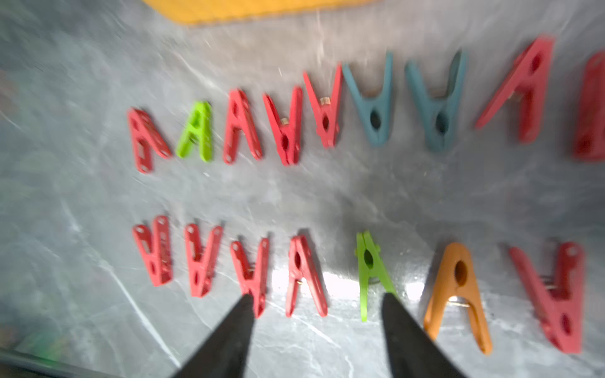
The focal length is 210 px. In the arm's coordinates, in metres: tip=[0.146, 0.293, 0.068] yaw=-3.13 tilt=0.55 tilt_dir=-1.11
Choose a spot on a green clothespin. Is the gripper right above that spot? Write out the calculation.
Green clothespin: at (372, 268)
Going straight down, the gripper lands at: (334, 260)
Error right in the image ≈ 0.027 m
Error up in the image ≈ 0.000 m
Image right, in the arm's axes = (cos(yaw), sin(yaw)) = (cos(-3.13), sin(-3.13)) = (-1.000, -0.012)
Image up, in the arm's axes = (-sin(yaw), cos(yaw)) = (0.012, -1.000)
Move = error right · image right + error up · image up = 0.027 · (-1.000, -0.012) + 0.000 · (0.012, -1.000) = (-0.027, 0.000) m
Goal = tip + move = (0.146, 0.293) + (-0.027, 0.000) = (0.119, 0.293) m
Length of the move = √((-0.027)² + 0.000²) = 0.027 m
Lined up (within 0.02 m)? 0.027 ≥ 0.02, so no
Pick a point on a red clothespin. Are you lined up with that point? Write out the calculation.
Red clothespin: at (526, 82)
Going straight down, the gripper lands at: (334, 260)
Error right in the image ≈ 0.113 m
Error up in the image ≈ 0.108 m
Image right, in the arm's axes = (cos(yaw), sin(yaw)) = (cos(-3.13), sin(-3.13)) = (-1.000, -0.012)
Image up, in the arm's axes = (-sin(yaw), cos(yaw)) = (0.012, -1.000)
Move = error right · image right + error up · image up = 0.113 · (-1.000, -0.012) + 0.108 · (0.012, -1.000) = (-0.112, -0.109) m
Goal = tip + move = (0.146, 0.293) + (-0.112, -0.109) = (0.034, 0.184) m
Length of the move = √((-0.112)² + (-0.109)²) = 0.156 m
Lined up (within 0.02 m)? 0.156 ≥ 0.02, so no
